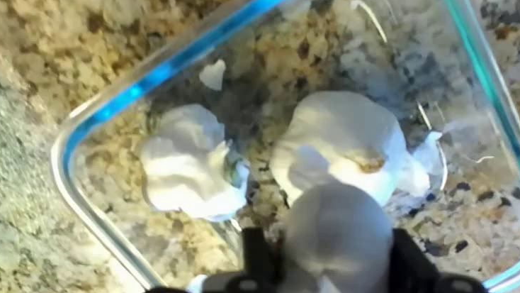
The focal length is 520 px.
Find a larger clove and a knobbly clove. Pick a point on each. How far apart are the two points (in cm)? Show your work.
Larger clove: pixel (335, 131), depth ≈ 21.4 cm
Knobbly clove: pixel (189, 167), depth ≈ 21.8 cm
Gap across the image ≈ 6.2 cm
Depth gap = 21.8 - 21.4 = 0.4 cm
Total distance = sqrt(gap across the image^2 + depth gap^2) = sqrt(6.2^2 + 0.4^2) = 6.2 cm
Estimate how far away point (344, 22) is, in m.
0.233
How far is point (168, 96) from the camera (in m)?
0.249
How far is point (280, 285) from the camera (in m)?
0.153
